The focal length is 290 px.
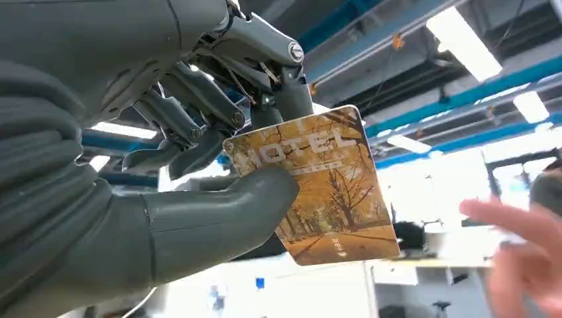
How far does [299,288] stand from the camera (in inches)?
14.44

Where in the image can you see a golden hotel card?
(325, 192)

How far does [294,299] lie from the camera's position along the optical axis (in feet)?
1.181
